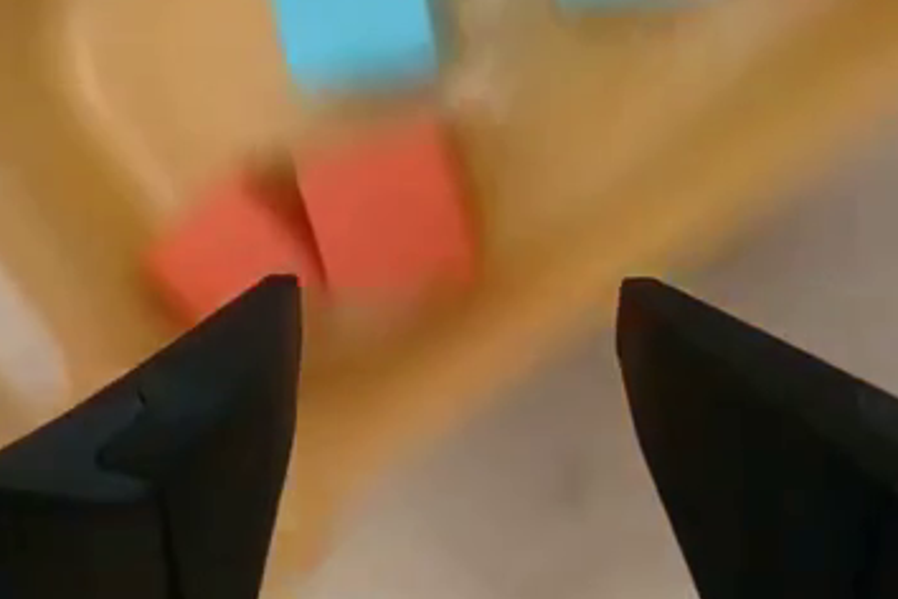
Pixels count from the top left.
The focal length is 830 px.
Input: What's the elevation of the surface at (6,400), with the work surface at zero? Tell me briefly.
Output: Its height is 6.6 centimeters.
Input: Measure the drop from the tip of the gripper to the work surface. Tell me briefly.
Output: The drop is 7.9 centimeters.
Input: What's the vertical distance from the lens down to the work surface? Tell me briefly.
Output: It's 18.5 centimeters up.
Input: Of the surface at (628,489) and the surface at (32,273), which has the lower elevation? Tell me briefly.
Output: The surface at (628,489) is lower.
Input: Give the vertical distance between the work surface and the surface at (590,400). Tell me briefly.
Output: Its height is 0.0 centimeters.
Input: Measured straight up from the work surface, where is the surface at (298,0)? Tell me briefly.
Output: Its height is 2.9 centimeters.
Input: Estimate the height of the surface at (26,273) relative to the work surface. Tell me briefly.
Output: Its height is 4.2 centimeters.
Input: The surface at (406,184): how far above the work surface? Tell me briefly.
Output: It's 3.0 centimeters up.
